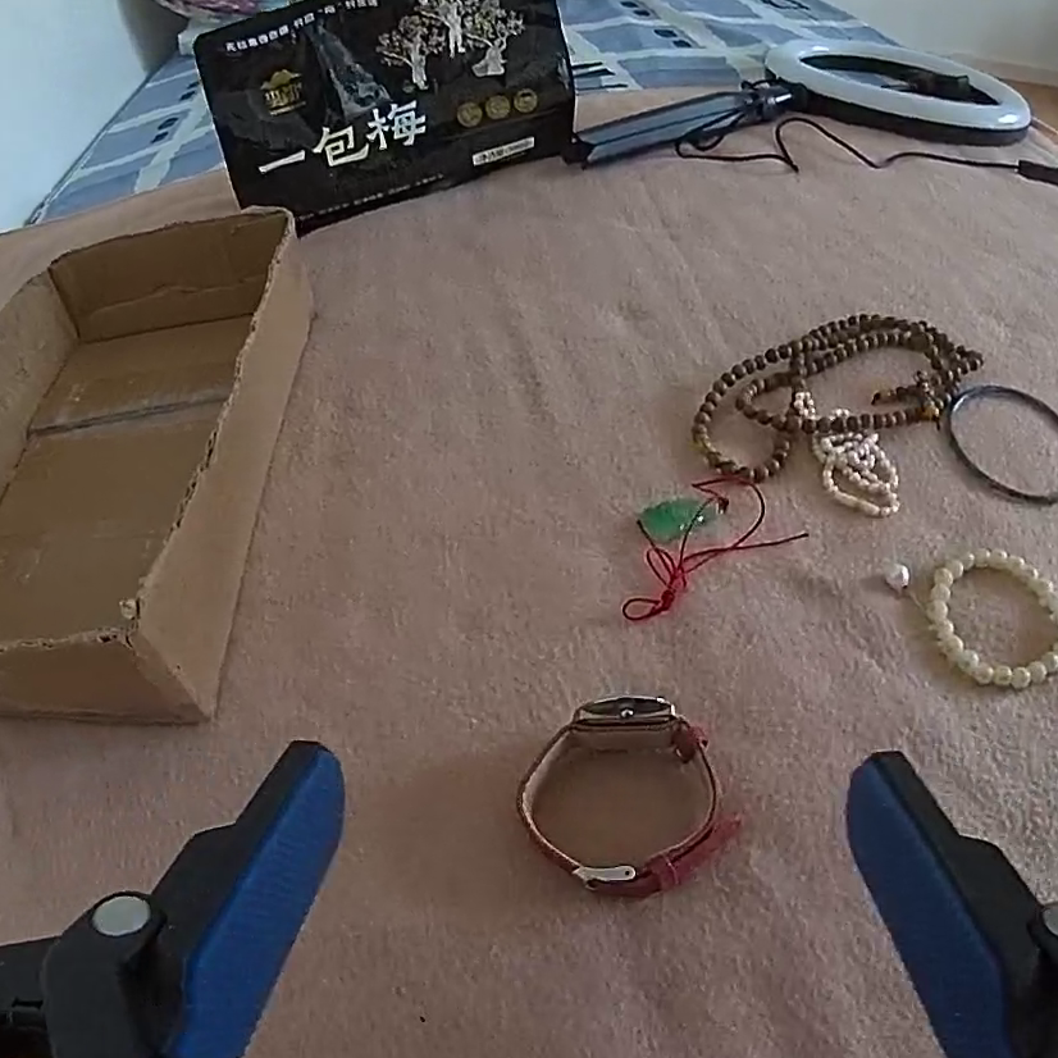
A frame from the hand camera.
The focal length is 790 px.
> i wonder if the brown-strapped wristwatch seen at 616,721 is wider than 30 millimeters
yes
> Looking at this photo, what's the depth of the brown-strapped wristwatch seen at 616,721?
approx. 252 millimeters
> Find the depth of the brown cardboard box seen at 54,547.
approx. 316 millimeters
